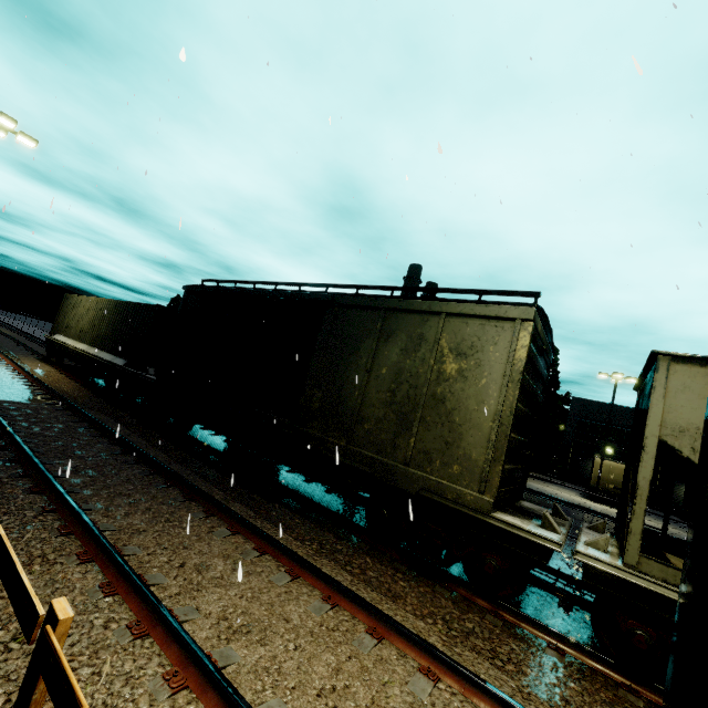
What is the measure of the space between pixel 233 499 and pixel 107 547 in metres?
3.51

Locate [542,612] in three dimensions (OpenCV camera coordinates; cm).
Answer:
(320, 438, 600)

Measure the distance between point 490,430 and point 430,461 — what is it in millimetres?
1159

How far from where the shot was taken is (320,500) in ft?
28.8

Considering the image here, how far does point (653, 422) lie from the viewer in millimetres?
4715

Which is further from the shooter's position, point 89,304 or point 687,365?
point 89,304

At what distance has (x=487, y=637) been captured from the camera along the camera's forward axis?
483 cm

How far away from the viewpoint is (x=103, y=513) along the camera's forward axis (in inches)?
207

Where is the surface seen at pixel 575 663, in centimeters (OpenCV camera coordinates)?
(297, 415, 475)

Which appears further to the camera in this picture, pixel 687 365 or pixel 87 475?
pixel 87 475

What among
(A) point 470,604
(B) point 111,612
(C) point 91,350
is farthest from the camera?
(C) point 91,350

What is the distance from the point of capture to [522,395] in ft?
20.5

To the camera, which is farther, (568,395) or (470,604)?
(568,395)

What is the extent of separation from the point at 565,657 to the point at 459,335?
16.0 ft

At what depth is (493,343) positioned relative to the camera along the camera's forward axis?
610cm

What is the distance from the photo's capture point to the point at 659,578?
14.2ft

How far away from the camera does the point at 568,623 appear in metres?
5.85

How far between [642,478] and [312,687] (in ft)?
15.1

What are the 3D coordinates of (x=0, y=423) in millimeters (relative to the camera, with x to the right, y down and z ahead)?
(-7402, 1448, 7414)

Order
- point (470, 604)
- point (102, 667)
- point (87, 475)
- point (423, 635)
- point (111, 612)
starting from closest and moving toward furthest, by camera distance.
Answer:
point (102, 667), point (111, 612), point (423, 635), point (470, 604), point (87, 475)

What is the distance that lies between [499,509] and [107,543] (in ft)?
18.5

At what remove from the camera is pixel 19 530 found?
431cm

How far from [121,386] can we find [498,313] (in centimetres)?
1383
